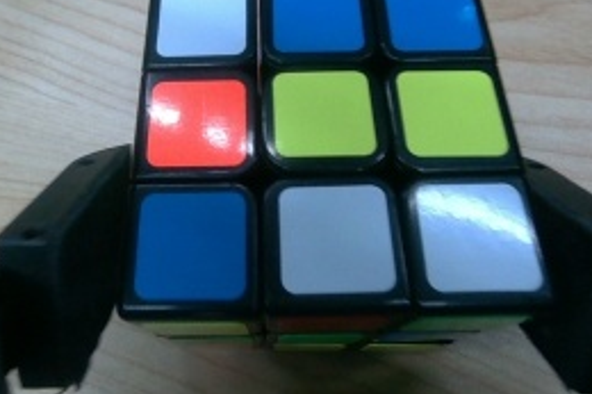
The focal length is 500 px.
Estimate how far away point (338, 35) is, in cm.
7.1
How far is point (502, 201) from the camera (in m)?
0.061
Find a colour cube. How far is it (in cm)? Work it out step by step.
Location: (335, 235)
Edges: (135, 163), (520, 163)
Apparent span = 520 - 135 = 385 px
True span ~ 4.9 cm
Distance from the camera = focal length * true span / apparent span = 500 * 4.9 / 385 = 6.4 cm
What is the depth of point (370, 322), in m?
0.062
